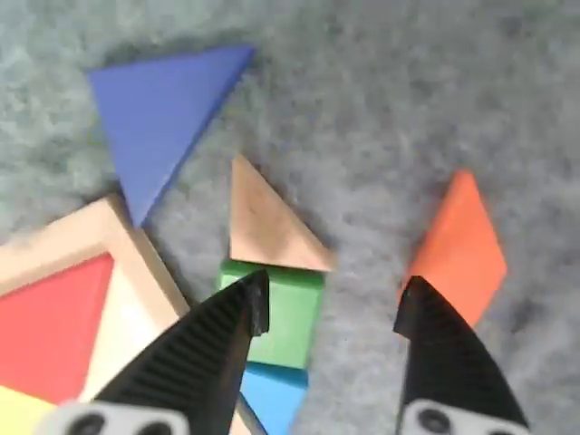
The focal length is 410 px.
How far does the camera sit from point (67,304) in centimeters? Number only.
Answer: 14.9
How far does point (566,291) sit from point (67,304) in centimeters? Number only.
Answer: 17.2
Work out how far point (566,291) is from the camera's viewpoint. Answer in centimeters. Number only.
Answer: 13.7
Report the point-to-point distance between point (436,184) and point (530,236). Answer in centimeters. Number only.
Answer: 3.5
